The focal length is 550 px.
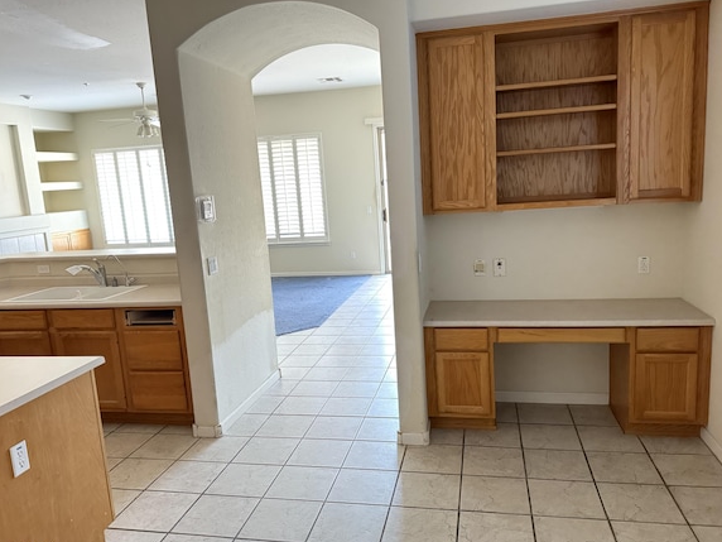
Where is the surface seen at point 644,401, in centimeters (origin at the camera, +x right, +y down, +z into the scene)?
(158, 73, 308)

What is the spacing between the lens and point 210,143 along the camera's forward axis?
3.49 meters

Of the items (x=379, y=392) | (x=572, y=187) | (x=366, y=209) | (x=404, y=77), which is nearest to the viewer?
(x=404, y=77)

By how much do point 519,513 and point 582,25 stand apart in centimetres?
255

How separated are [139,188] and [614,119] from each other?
27.4 ft

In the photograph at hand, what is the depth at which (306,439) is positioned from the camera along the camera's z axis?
3.42m

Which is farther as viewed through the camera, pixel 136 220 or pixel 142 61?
pixel 136 220

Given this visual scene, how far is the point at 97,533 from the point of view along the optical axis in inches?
91.6

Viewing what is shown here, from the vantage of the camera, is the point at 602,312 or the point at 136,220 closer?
the point at 602,312

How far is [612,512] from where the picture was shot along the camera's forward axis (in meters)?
2.48

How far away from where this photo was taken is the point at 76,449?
2.21m

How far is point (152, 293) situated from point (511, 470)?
2539 millimetres

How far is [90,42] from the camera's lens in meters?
4.96

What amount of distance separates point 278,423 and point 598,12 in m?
3.08

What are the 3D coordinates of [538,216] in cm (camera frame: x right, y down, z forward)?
(111, -34, 348)

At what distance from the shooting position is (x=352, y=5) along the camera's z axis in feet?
9.55

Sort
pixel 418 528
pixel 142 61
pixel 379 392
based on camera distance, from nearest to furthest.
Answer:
1. pixel 418 528
2. pixel 379 392
3. pixel 142 61

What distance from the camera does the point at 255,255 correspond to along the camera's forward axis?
416cm

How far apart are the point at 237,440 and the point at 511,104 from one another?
2672mm

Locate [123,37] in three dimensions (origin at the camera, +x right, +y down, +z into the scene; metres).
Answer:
(-2.07, -2.03, 4.85)

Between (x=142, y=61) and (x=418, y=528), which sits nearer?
(x=418, y=528)

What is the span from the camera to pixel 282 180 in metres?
8.96

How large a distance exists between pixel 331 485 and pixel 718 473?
1944mm
